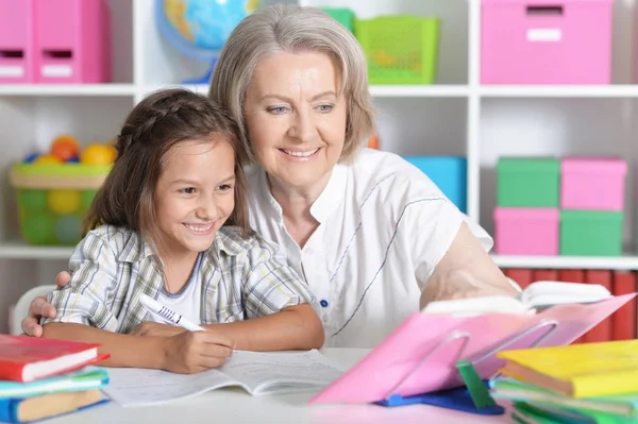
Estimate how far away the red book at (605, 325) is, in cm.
268.8
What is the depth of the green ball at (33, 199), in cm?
278.9
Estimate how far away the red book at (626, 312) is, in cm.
267.2
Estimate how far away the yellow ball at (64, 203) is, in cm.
277.7
